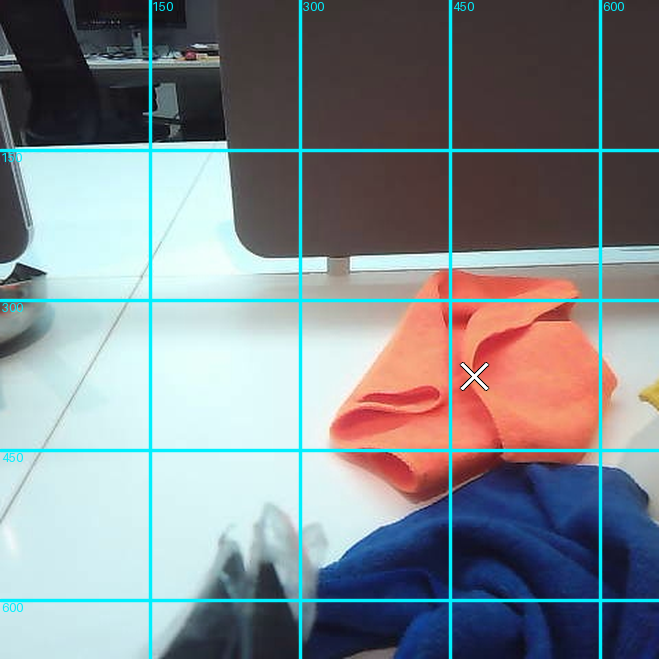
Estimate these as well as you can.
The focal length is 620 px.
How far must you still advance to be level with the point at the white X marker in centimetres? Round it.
26

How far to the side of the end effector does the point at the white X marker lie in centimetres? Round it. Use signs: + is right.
+11

